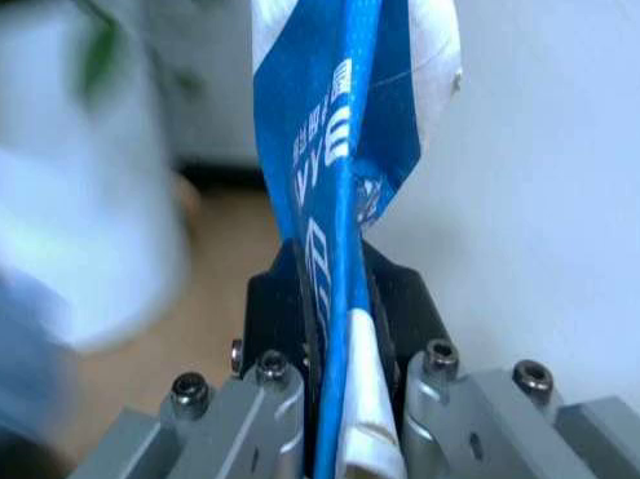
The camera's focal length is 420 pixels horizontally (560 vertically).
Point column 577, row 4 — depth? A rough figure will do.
Approximately 24 cm
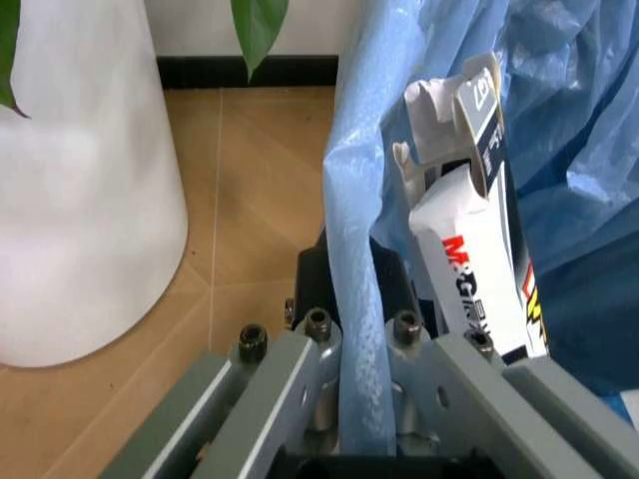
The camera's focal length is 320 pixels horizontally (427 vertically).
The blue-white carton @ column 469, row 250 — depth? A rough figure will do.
Approximately 10 cm
